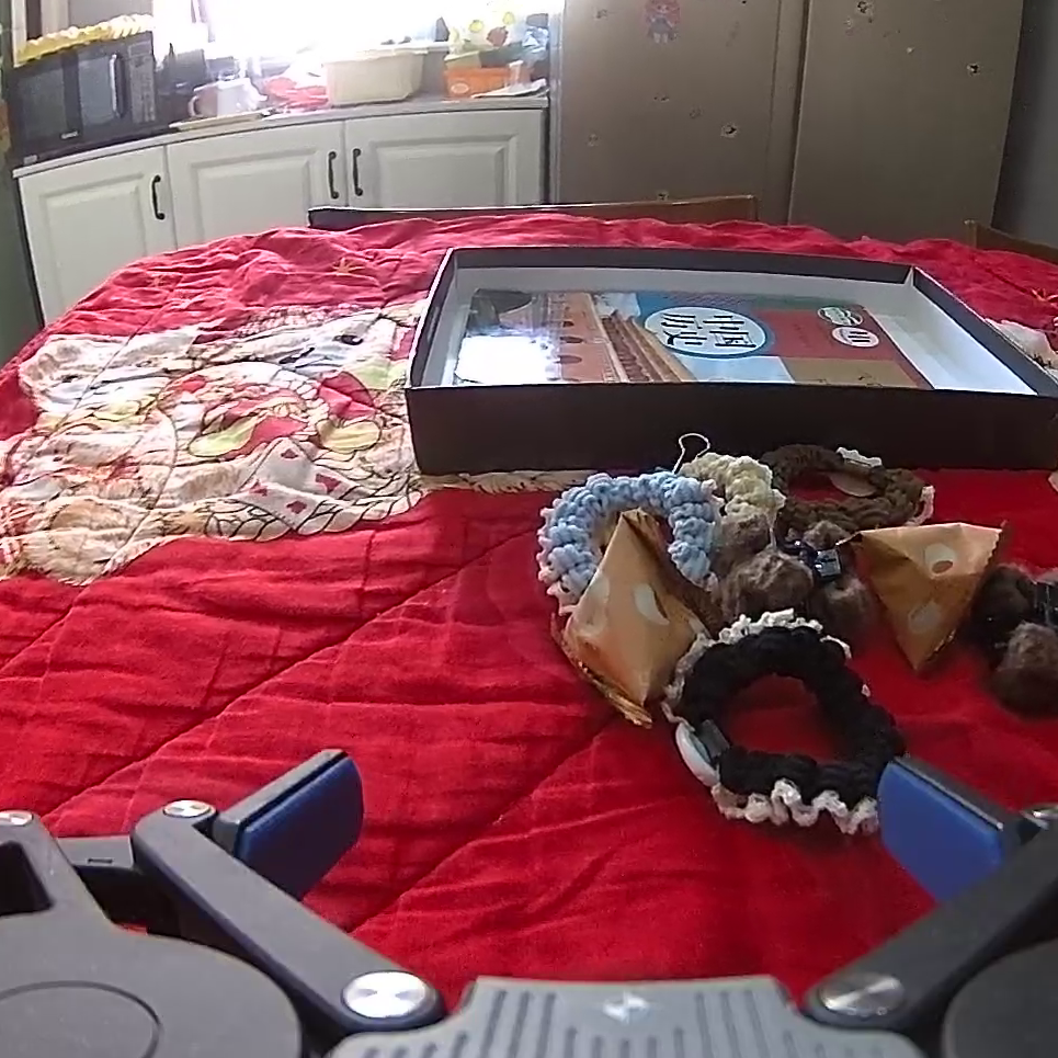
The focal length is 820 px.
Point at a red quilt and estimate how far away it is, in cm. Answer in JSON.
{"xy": [145, 657], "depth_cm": 24.4}
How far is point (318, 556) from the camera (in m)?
0.29
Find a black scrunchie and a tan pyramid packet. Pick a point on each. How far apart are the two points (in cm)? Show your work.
Black scrunchie: at (786, 717), depth ≈ 23.7 cm
Tan pyramid packet: at (633, 618), depth ≈ 23.1 cm
Offset across the image ≈ 5.5 cm
Depth offset = 23.7 − 23.1 = 0.6 cm
Total distance = √(offset across the image² + depth offset²) = √(5.5² + 0.6²) = 5.5 cm
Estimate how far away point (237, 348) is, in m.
0.46
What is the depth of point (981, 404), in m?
0.35
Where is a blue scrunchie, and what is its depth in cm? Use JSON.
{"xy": [686, 504], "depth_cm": 28.1}
